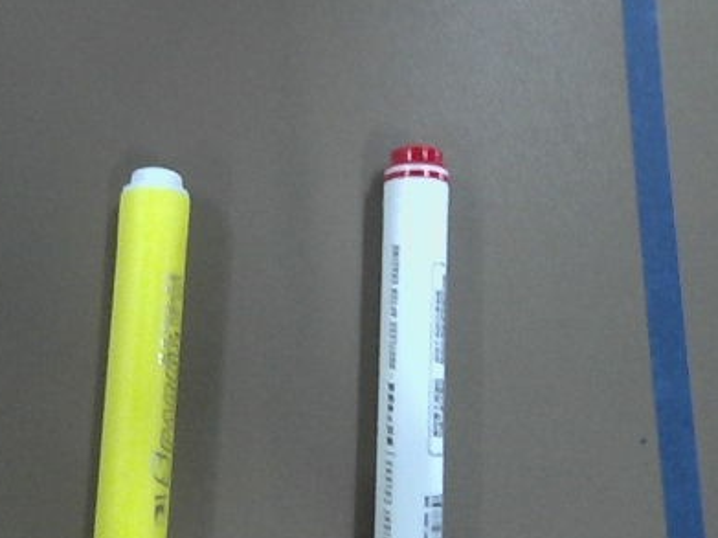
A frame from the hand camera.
- Which lies at a shorter distance from the camera: pixel [700, 17] or the yellow marker at [147, 425]?
- the yellow marker at [147, 425]
- Along the viewing direction, how far away is pixel [447, 404], in centimetres? A rough figure will do.
- about 20cm
- In three-dimensional space, how far apart are the yellow marker at [147, 425] and the red pen at [410, 406], in centimetres? A rough figure will do.
- about 6cm
